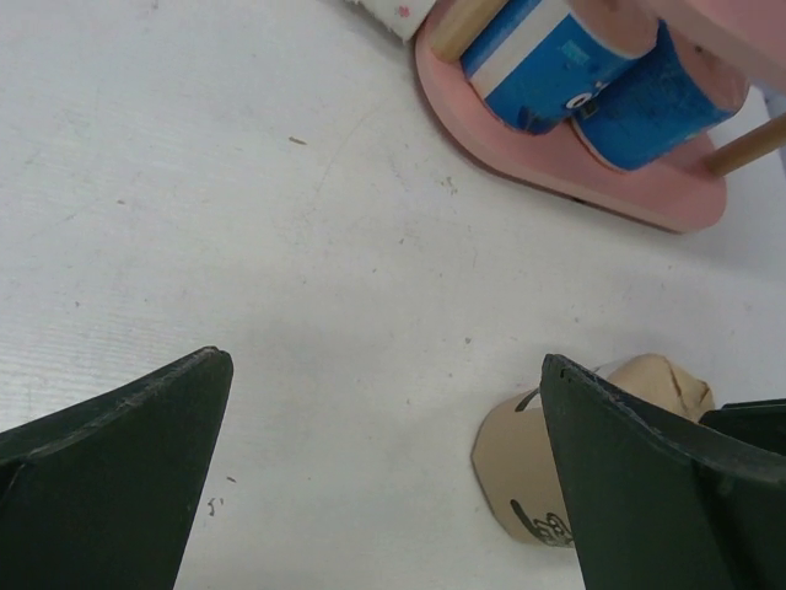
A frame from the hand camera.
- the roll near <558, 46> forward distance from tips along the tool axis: 28.8 centimeters
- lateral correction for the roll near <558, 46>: Right
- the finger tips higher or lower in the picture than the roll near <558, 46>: Lower
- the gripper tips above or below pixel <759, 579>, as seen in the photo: Above
